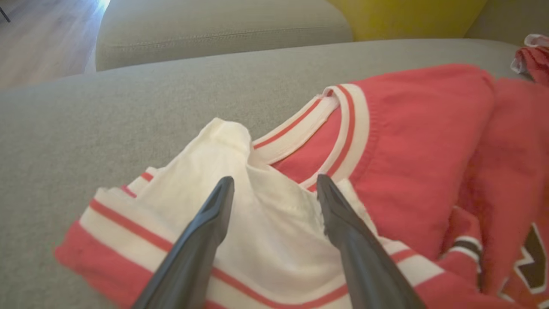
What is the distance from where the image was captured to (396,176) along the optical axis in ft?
0.33

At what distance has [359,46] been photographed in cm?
28.6

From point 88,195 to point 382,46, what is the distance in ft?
1.19

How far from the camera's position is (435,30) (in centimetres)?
49.2

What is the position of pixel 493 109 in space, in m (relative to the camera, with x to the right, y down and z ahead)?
(0.112, -0.028, 0.101)

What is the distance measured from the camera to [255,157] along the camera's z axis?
0.414 ft

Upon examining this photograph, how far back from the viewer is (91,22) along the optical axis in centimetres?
121.5

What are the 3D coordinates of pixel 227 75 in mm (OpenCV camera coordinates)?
(-49, -91, 215)

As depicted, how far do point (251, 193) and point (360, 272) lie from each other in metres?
0.06

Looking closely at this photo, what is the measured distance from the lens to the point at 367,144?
113 mm

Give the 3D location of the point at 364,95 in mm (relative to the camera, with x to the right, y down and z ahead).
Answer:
(56, -43, 129)

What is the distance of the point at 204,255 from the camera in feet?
0.22

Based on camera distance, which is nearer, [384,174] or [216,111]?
[384,174]

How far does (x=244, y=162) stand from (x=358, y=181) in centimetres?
6.3

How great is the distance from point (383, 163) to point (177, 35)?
0.42 metres

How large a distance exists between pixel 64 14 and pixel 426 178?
7.138 ft

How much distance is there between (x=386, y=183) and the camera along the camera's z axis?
0.329ft

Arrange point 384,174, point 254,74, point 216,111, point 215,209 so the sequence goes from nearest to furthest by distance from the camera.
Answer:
point 215,209 → point 384,174 → point 216,111 → point 254,74

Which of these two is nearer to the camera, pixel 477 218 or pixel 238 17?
pixel 477 218

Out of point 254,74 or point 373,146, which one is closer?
point 373,146

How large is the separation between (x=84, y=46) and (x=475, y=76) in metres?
1.52

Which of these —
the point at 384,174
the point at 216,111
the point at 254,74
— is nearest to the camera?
the point at 384,174

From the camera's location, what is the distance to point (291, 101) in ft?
0.60
